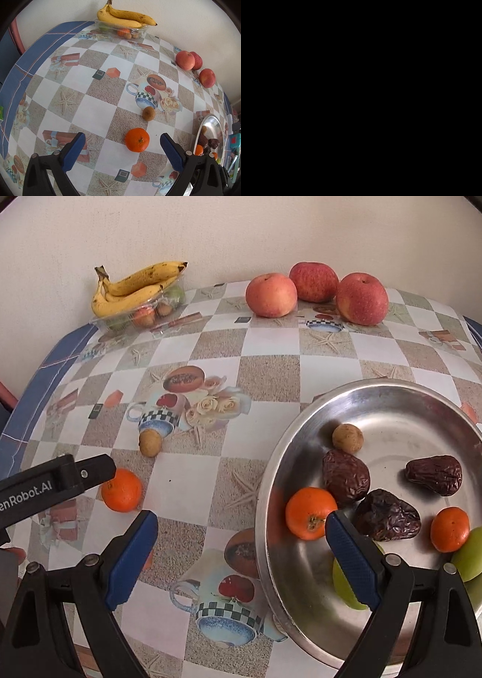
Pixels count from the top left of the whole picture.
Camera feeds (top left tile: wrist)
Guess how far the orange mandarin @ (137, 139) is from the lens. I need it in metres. 0.126 metres.
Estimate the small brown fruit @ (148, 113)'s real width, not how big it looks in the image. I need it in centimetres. 2.5 centimetres.
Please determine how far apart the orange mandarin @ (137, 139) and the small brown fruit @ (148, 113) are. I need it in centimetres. 5.3 centimetres.
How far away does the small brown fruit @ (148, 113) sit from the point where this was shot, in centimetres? 15.7 centimetres.
